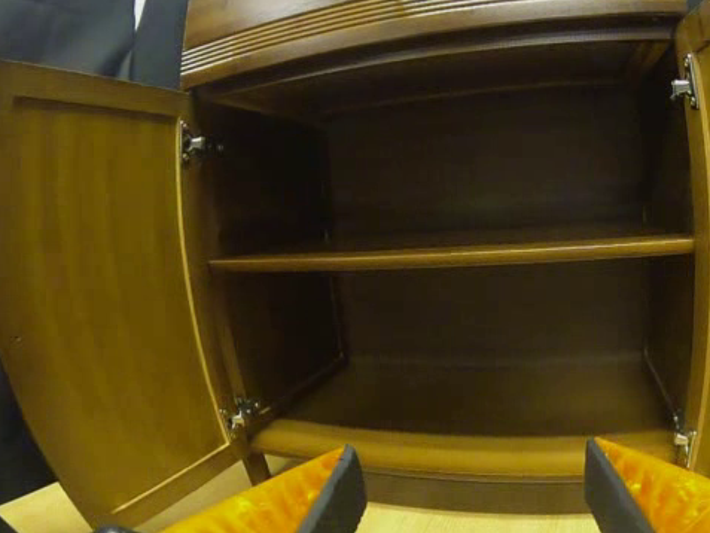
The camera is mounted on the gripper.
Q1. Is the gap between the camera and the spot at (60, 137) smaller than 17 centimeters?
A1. No.

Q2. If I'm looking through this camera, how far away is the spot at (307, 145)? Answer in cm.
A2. Its depth is about 88.1 centimeters.

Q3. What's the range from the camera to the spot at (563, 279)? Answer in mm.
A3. The camera is 824 millimeters from the spot at (563, 279).

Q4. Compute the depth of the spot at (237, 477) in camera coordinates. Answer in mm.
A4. Estimated at 707 millimeters.

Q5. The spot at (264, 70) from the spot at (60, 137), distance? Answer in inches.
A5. Somewhere around 10.8 inches.

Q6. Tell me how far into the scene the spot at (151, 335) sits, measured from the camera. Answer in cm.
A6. The depth is 54.1 centimeters.

